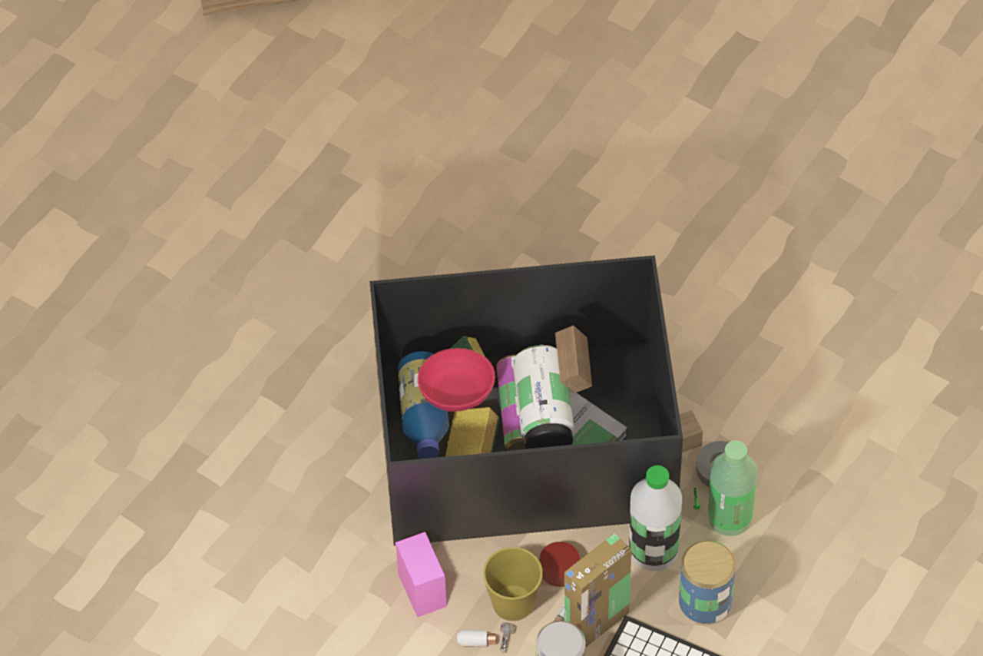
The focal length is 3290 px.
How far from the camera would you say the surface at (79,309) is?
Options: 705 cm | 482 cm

482 cm

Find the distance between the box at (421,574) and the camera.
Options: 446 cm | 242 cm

446 cm

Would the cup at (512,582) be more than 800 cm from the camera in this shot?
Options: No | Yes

No

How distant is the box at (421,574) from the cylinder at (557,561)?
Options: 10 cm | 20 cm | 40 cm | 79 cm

20 cm

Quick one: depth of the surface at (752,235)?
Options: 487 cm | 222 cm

487 cm

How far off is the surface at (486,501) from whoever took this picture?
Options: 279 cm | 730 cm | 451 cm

451 cm

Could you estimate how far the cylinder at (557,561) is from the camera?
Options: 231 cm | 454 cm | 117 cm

454 cm

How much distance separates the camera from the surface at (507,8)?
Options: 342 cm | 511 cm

511 cm

